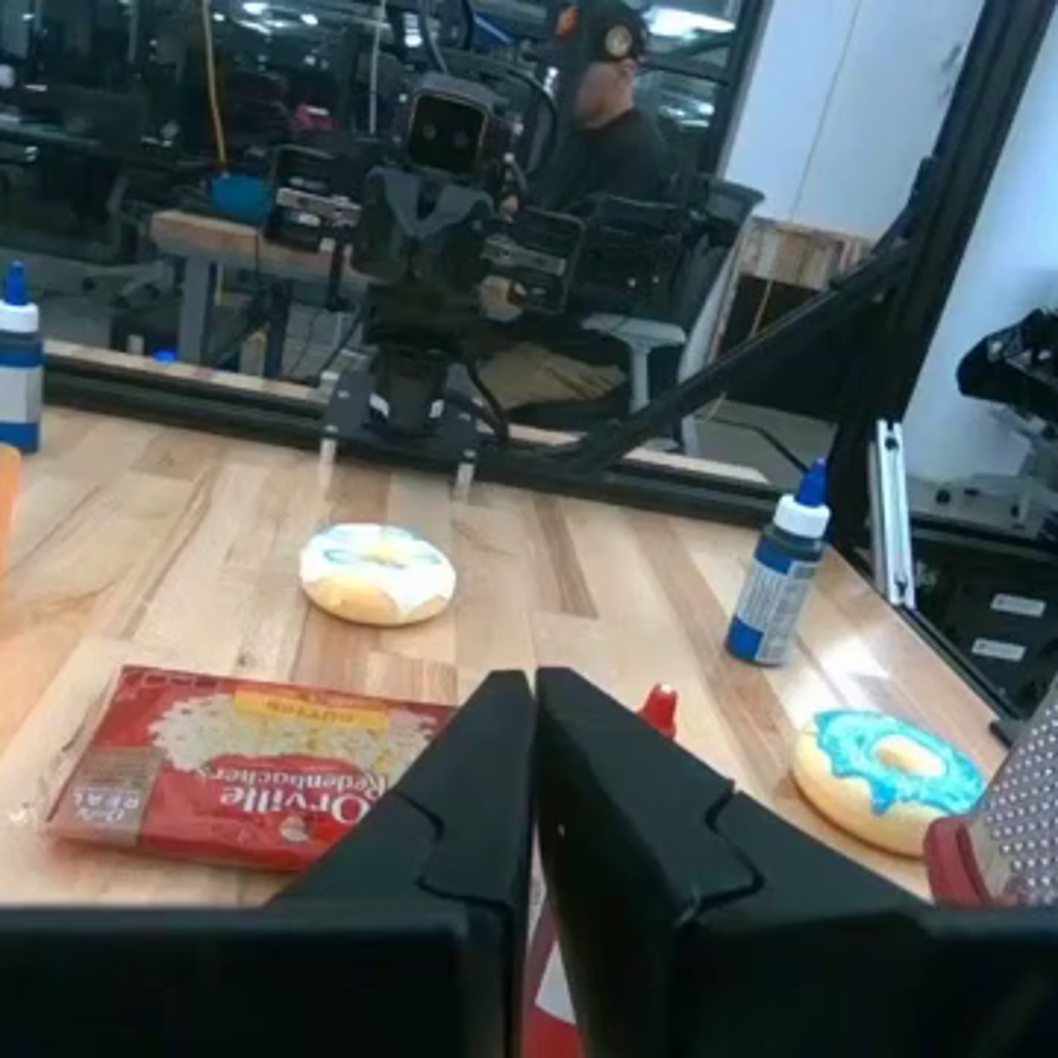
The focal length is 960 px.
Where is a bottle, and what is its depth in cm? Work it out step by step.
Location: (789, 553)
Endpoints: (750, 662), (821, 463)
Apparent size = √((821 - 750)² + (662 - 463)²) = 211 px
Real size ≈ 11.9 cm
Depth = focal length × real size / apparent size = 960 × 11.9 / 211 = 54.1 cm
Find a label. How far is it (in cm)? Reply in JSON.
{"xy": [1012, 603], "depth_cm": 80.3}
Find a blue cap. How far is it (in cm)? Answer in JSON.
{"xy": [19, 274], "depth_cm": 60.0}
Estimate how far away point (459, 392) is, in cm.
76.1
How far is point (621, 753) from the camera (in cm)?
8.1
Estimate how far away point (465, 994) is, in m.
0.035
